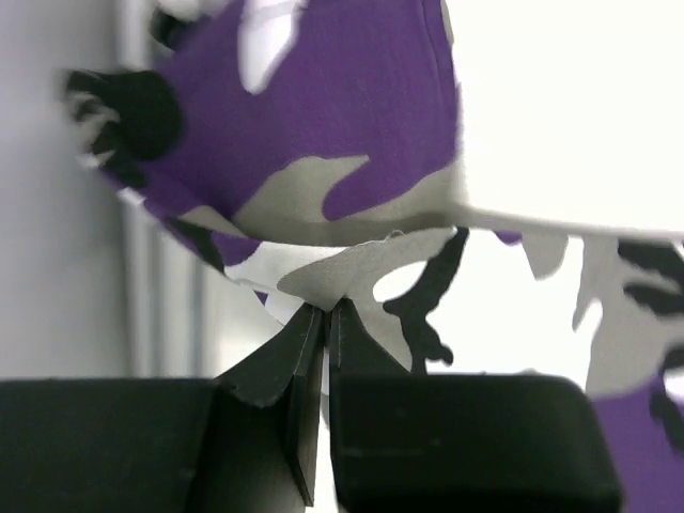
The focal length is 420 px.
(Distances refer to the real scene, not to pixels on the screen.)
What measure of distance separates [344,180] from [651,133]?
136 mm

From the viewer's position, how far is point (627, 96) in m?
0.173

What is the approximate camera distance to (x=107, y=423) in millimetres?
31

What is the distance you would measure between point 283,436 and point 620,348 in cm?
21.5

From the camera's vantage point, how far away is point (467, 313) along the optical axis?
0.212 m

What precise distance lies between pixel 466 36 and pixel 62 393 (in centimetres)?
18.6

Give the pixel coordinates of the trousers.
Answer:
[321,128]

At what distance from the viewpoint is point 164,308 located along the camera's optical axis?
0.249m

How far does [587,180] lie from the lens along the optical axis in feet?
0.603

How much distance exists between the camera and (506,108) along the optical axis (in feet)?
0.581

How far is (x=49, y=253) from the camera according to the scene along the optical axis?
227mm

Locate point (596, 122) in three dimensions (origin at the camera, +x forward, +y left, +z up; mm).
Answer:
(176, -111, 59)

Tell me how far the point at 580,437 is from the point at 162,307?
252 millimetres

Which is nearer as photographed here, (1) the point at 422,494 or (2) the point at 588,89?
(1) the point at 422,494

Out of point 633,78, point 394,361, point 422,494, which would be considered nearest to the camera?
point 422,494

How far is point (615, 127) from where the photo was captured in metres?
0.176

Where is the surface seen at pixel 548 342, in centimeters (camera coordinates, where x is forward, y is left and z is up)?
(21.8, -11.1, -4.4)

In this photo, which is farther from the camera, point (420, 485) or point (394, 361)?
point (394, 361)
